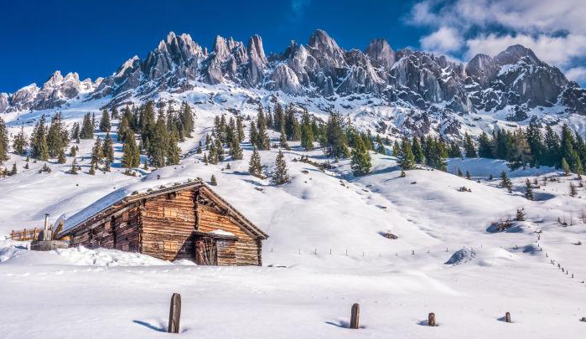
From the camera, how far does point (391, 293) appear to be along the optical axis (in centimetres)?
1703

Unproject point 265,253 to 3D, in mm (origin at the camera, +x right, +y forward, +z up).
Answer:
(-2777, 38401, -8308)

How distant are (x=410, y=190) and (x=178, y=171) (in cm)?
4590

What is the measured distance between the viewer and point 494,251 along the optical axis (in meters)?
37.9

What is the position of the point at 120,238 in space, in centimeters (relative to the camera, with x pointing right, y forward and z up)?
(-1047, 2306, -416)

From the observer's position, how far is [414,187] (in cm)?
7605

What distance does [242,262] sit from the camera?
26.0 m

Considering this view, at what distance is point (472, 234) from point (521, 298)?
1306 inches

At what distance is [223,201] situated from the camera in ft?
82.0

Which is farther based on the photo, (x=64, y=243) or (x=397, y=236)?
(x=397, y=236)

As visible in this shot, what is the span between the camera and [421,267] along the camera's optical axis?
35477 millimetres

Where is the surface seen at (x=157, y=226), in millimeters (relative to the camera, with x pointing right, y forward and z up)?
(-7946, 22350, -3328)

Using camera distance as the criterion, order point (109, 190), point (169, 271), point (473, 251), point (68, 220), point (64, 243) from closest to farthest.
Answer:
1. point (169, 271)
2. point (64, 243)
3. point (68, 220)
4. point (473, 251)
5. point (109, 190)

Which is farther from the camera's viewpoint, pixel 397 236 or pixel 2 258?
pixel 397 236

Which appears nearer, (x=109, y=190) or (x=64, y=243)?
(x=64, y=243)

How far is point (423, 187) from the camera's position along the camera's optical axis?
75497mm

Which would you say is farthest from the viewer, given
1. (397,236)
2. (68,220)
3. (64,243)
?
(397,236)

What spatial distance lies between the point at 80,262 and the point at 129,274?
3.83m

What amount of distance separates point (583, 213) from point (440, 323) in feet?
194

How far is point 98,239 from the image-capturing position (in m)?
24.4

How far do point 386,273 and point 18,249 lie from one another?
69.0 feet

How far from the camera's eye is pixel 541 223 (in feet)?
179

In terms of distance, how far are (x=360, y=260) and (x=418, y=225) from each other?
2165 centimetres
